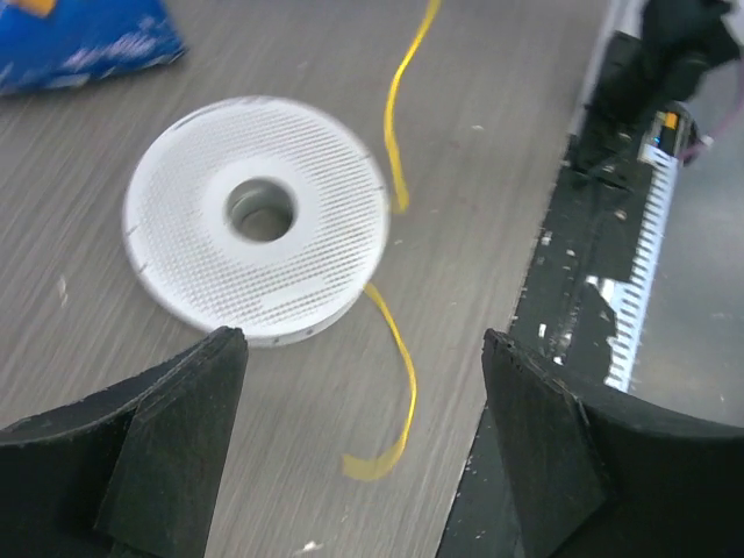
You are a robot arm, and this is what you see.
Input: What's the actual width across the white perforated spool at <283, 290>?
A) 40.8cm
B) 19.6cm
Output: B) 19.6cm
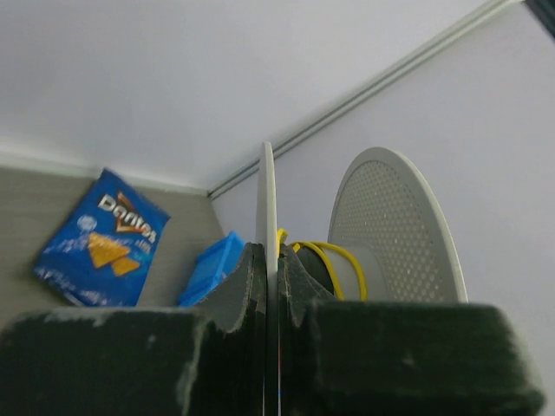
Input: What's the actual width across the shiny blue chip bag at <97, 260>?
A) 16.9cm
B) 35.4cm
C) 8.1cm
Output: A) 16.9cm
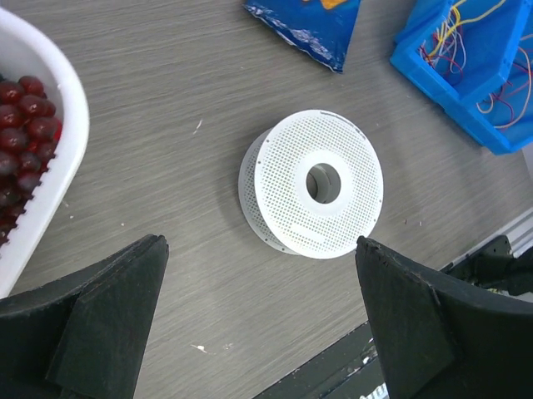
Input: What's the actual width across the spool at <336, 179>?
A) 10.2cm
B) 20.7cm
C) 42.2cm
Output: B) 20.7cm
